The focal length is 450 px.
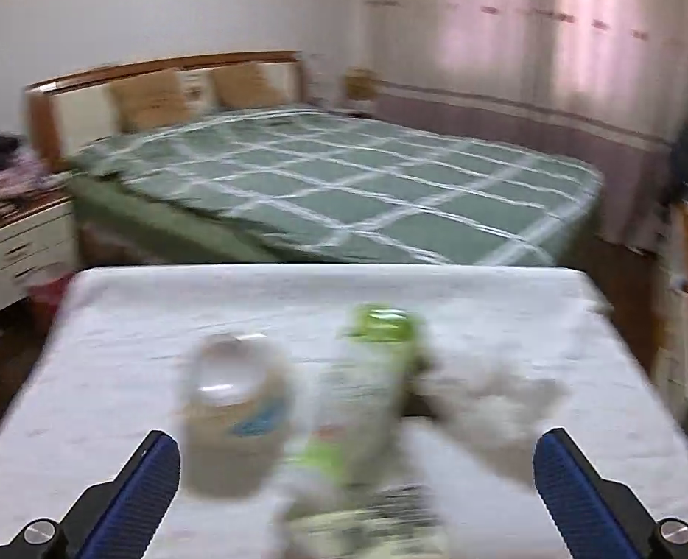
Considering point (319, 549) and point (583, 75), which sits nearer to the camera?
point (319, 549)

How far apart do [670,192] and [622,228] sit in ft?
1.958

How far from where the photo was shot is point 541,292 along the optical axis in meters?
0.490

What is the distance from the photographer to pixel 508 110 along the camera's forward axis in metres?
2.853

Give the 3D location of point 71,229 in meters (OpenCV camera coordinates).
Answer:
(-1.213, -0.244, 1.753)

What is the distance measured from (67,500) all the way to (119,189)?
160.9 centimetres

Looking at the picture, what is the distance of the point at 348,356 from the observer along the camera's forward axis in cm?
30.0

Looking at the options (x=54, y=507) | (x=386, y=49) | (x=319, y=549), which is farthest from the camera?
(x=386, y=49)

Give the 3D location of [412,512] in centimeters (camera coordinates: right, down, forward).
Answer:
(3.5, 12.0, 21.0)

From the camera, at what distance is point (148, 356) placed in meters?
0.399

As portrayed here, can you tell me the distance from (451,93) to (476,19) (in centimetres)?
61.0

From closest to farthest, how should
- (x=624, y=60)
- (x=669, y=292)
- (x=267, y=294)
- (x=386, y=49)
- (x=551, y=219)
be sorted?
(x=267, y=294), (x=551, y=219), (x=669, y=292), (x=624, y=60), (x=386, y=49)

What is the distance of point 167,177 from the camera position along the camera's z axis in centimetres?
161.5

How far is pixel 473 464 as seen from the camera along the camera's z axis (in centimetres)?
27.4

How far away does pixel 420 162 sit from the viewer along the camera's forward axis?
183.5 centimetres

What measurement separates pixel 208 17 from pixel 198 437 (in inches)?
110.67

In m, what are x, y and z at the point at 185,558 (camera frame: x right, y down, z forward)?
(-0.099, 0.168, 0.227)

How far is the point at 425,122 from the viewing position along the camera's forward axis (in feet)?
10.636

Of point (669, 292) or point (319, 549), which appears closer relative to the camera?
point (319, 549)

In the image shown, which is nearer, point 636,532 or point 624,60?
point 636,532

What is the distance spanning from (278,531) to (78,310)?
35.8 cm

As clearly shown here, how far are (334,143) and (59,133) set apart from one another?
1.398 m

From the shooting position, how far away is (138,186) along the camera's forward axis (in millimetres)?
1568
